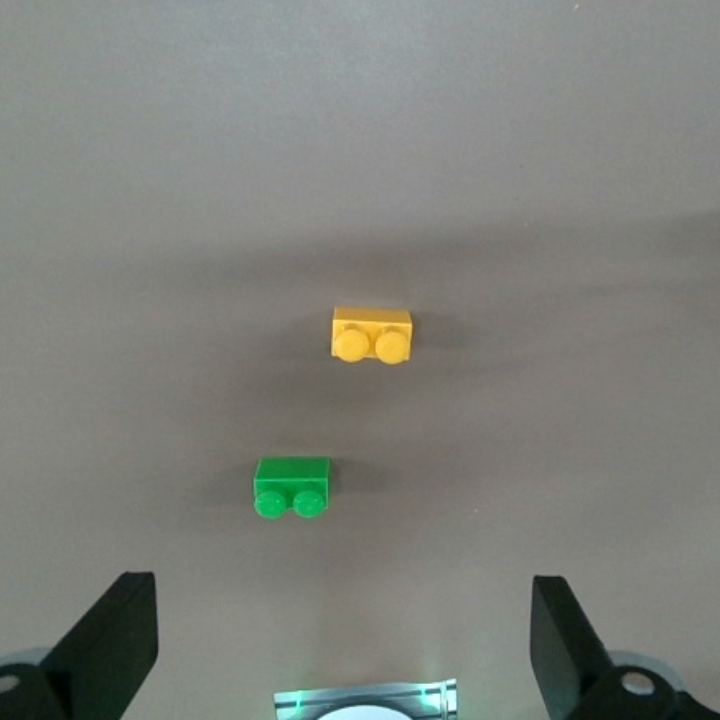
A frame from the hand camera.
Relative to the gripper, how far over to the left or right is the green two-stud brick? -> 0.074 meters left
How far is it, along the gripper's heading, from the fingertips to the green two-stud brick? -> about 0.375 meters
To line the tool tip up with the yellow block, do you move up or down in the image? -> up
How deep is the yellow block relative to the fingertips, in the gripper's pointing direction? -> about 0.340 meters
